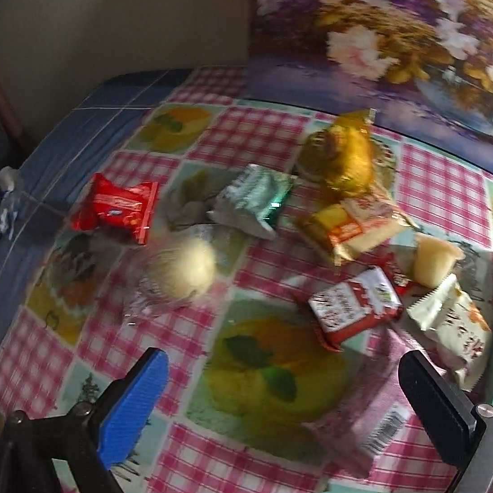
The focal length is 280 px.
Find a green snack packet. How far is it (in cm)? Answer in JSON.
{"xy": [250, 204], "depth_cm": 23.4}
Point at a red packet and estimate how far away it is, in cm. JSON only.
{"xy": [113, 204], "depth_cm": 22.9}
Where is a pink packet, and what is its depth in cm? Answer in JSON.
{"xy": [360, 428], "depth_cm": 15.0}
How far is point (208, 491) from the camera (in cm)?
15.7
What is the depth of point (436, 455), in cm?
16.3
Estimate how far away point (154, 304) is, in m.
0.198
